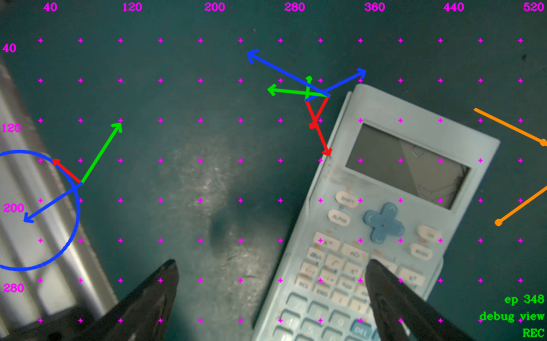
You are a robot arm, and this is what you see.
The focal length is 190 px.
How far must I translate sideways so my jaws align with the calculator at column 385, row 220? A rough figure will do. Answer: 6 centimeters right
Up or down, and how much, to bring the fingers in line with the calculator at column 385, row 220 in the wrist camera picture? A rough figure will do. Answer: 2 centimeters up
